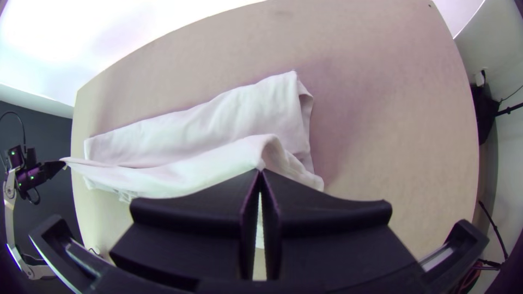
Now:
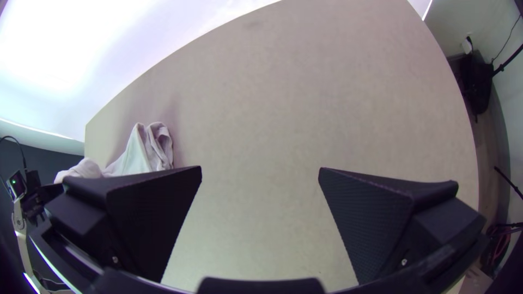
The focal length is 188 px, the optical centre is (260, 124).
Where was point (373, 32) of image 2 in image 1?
[411, 55]
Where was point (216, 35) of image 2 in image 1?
[233, 14]
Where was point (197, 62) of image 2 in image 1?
[207, 42]
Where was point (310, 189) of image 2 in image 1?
hidden
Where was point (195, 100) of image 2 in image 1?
[198, 87]
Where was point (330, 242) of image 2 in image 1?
hidden
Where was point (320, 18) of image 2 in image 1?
[357, 23]
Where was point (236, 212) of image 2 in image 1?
hidden
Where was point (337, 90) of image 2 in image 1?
[364, 110]
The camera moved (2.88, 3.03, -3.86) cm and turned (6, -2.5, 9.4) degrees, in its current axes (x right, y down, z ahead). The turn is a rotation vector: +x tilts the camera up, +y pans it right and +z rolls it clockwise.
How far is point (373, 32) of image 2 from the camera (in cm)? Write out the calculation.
In image 1: (411, 55)
Lens distortion: too large to triangulate
Depth by eye ≈ 23.0 cm
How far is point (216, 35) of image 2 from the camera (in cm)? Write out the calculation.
In image 1: (233, 14)
Lens distortion: too large to triangulate
Depth by eye ≈ 34.5 cm
